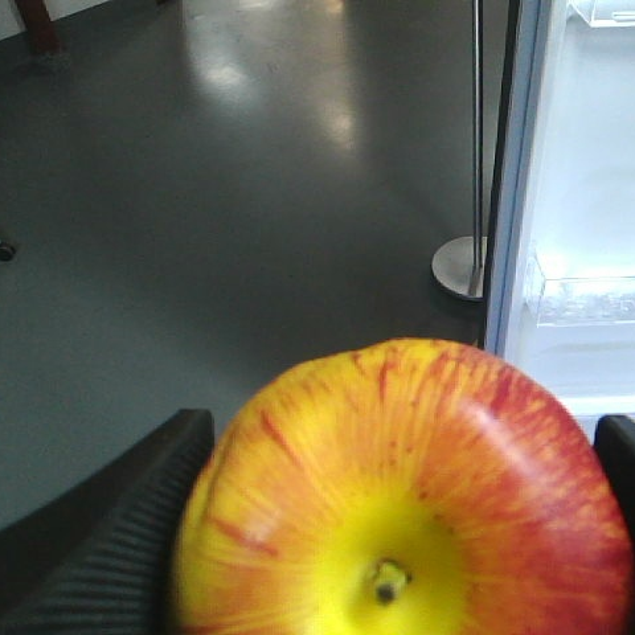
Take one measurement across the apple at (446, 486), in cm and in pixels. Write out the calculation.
Real size ≈ 6.1 cm
Opposite edges: (195, 486), (609, 486)
Apparent size = 609 - 195 = 414 px
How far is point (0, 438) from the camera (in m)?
1.55
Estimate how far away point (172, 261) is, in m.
2.02
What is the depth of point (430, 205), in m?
2.22
